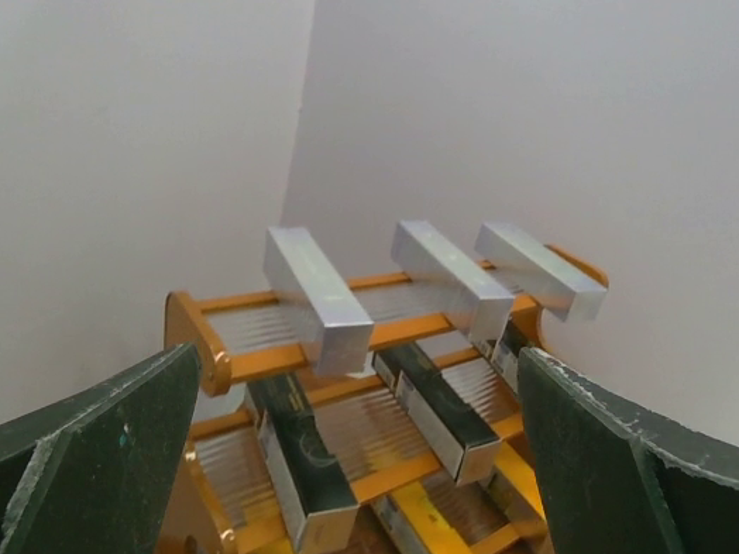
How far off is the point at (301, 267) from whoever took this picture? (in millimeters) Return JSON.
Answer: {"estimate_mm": 441}
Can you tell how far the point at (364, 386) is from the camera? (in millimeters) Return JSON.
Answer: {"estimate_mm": 613}
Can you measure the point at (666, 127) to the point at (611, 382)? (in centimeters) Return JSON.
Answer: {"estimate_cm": 39.1}
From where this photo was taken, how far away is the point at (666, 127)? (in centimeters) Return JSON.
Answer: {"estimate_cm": 69.4}
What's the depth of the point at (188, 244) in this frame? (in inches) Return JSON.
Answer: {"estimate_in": 24.8}
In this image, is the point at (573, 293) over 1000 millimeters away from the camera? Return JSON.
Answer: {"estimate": false}
